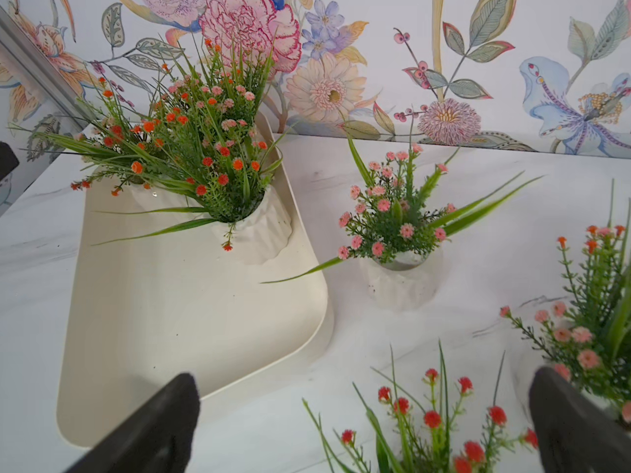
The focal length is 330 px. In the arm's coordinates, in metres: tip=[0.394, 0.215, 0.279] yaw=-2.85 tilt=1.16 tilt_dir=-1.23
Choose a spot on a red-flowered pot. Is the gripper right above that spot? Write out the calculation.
Red-flowered pot: at (424, 463)
Where the gripper would land: (395, 469)
Error right in the image ~ 0.020 m
Error up in the image ~ -0.006 m
Image right, in the arm's axes = (cos(yaw), sin(yaw)) = (cos(-2.85), sin(-2.85)) = (-0.958, -0.287)
Image up, in the arm's axes = (-sin(yaw), cos(yaw)) = (0.287, -0.958)
Move = error right * image right + error up * image up = 0.020 * (-0.958, -0.287) + (-0.006) * (0.287, -0.958) = (-0.021, 0.000) m
Goal = tip + move = (0.394, 0.215) + (-0.021, 0.000) = (0.373, 0.215) m
Distance to move = sqrt((-0.021)**2 + 0.000**2) = 0.021 m
Lined up (within 0.02 m)? 0.021 >= 0.02, so no
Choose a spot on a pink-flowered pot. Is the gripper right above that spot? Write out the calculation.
Pink-flowered pot: at (400, 279)
Where the gripper would land: (395, 469)
Error right in the image ~ 0.016 m
Error up in the image ~ 0.133 m
Image right, in the arm's axes = (cos(yaw), sin(yaw)) = (cos(-2.85), sin(-2.85)) = (-0.958, -0.287)
Image up, in the arm's axes = (-sin(yaw), cos(yaw)) = (0.287, -0.958)
Move = error right * image right + error up * image up = 0.016 * (-0.958, -0.287) + 0.133 * (0.287, -0.958) = (0.023, -0.132) m
Goal = tip + move = (0.394, 0.215) + (0.023, -0.132) = (0.417, 0.083) m
Distance to move = sqrt(0.023**2 + (-0.132)**2) = 0.134 m
Lined up (within 0.02 m)? 0.134 >= 0.02, so no
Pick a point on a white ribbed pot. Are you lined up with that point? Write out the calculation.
White ribbed pot: at (257, 238)
Where the gripper would land: (395, 469)
Error right in the image ~ -0.144 m
Error up in the image ~ 0.198 m
Image right, in the arm's axes = (cos(yaw), sin(yaw)) = (cos(-2.85), sin(-2.85)) = (-0.958, -0.287)
Image up, in the arm's axes = (-sin(yaw), cos(yaw)) = (0.287, -0.958)
Move = error right * image right + error up * image up = -0.144 * (-0.958, -0.287) + 0.198 * (0.287, -0.958) = (0.195, -0.148) m
Goal = tip + move = (0.394, 0.215) + (0.195, -0.148) = (0.589, 0.067) m
Distance to move = sqrt(0.195**2 + (-0.148)**2) = 0.245 m
Lined up (within 0.02 m)? 0.245 >= 0.02, so no
